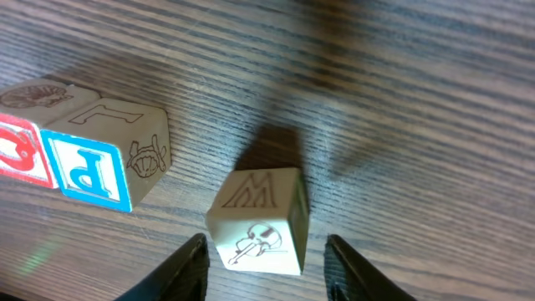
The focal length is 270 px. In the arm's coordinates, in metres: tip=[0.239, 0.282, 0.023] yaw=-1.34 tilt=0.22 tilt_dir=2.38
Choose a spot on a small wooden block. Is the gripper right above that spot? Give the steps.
Small wooden block: pixel (257, 216)
Going straight down, the gripper lands at: (264, 248)
Gap right in the image ~ -0.003 m
Gap up in the image ~ 0.014 m
Image right, in the arm's axes = (cos(yaw), sin(yaw)) = (cos(-1.34), sin(-1.34)) = (0.229, -0.973)
Image up, in the arm's axes = (-sin(yaw), cos(yaw)) = (0.973, 0.229)
Move = gap right * image right + gap up * image up = -0.003 * (0.229, -0.973) + 0.014 * (0.973, 0.229) = (0.013, 0.006) m
Target = tip + move = (0.239, 0.282) + (0.013, 0.006) = (0.252, 0.288) m
Length of the move = sqrt(0.013**2 + 0.006**2) = 0.014 m
Lined up (within 0.02 m)? 0.014 < 0.02, so yes
